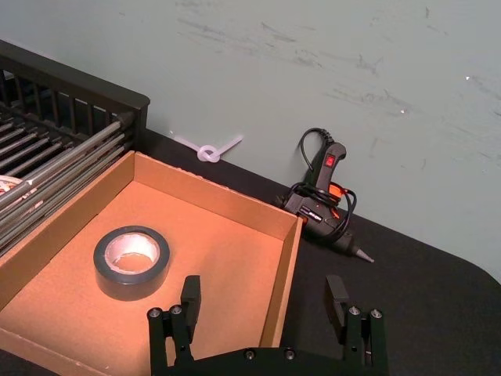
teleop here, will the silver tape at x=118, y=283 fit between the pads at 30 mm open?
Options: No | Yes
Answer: No
